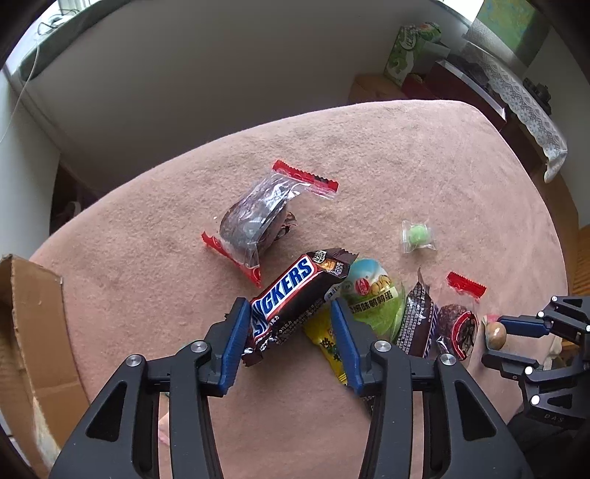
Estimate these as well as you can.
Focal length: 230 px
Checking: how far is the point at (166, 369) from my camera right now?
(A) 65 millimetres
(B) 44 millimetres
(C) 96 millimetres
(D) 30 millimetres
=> A
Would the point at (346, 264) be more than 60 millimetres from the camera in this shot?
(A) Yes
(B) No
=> A
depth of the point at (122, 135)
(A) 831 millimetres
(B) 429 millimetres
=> B
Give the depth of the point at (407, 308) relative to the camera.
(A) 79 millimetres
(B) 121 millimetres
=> B
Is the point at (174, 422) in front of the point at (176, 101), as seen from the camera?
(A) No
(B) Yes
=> B
